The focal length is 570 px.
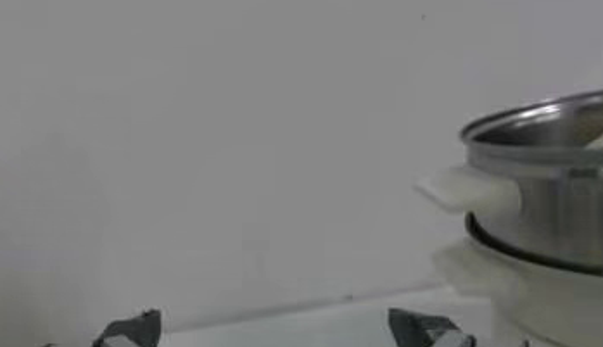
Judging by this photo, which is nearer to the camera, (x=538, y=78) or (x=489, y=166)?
(x=489, y=166)

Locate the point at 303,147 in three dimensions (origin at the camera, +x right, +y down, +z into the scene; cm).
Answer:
(0.0, -3.1, 69.5)

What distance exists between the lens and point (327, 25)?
2.208 feet

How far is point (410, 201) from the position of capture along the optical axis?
0.711 m

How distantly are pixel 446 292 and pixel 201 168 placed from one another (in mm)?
335

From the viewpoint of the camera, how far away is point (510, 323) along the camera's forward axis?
416mm

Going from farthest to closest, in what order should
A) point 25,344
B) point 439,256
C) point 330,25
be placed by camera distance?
1. point 25,344
2. point 330,25
3. point 439,256

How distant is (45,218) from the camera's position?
0.699 m

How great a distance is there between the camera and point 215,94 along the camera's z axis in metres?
0.681

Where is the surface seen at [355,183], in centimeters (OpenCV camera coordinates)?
(6.3, 1.3, 70.4)

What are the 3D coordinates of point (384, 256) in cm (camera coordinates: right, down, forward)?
(10.1, 10.4, 72.0)

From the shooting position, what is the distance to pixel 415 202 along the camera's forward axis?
2.333 ft

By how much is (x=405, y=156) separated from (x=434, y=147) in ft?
0.118

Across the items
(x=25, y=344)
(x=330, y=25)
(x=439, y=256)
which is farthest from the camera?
(x=25, y=344)

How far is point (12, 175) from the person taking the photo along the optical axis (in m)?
0.689

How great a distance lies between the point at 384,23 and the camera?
67.5 cm

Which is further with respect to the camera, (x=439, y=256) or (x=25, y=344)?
(x=25, y=344)

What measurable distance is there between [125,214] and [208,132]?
15.1 cm

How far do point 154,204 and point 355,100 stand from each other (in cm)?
27.7

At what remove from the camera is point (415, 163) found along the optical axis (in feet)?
2.307

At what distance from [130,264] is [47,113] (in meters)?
0.217

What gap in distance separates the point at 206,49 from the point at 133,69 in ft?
0.301

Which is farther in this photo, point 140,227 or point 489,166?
point 140,227
